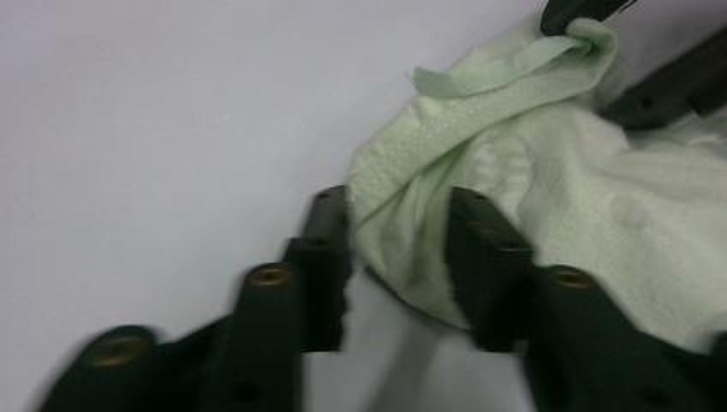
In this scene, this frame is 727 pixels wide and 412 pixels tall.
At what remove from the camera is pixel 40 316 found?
0.122 meters

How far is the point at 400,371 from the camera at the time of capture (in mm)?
104

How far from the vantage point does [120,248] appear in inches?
5.18

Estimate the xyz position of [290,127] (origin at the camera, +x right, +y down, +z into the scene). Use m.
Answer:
(-0.030, -0.032, 0.151)

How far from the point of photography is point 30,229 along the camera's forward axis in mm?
139

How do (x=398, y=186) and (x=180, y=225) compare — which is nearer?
(x=398, y=186)

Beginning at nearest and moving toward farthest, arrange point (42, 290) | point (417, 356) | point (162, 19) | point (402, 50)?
point (417, 356)
point (42, 290)
point (402, 50)
point (162, 19)

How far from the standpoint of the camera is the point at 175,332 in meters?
0.115

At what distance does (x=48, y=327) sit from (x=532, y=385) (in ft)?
0.470

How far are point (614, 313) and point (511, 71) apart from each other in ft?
0.226

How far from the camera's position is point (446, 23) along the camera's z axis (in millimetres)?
176

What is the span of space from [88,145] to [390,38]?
141 mm

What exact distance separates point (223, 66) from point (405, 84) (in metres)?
0.087

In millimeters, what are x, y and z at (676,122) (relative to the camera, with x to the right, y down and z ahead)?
(92, -25, 108)

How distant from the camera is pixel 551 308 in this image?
60 mm

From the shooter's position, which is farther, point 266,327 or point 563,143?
point 563,143

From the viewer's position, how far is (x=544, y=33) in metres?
0.127

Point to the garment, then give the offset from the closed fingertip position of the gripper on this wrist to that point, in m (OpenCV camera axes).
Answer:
(551, 196), offset (0.039, -0.010, -0.018)
